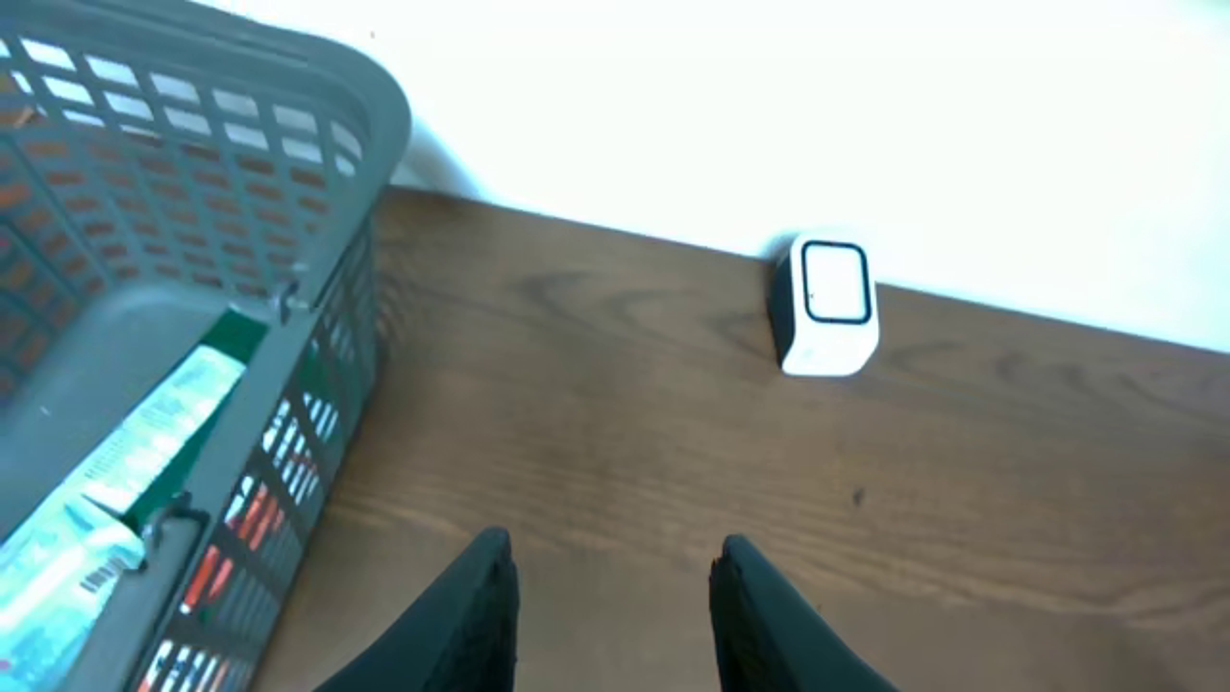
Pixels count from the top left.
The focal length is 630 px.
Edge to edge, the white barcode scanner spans 10.2 cm.
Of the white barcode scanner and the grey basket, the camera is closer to the grey basket.
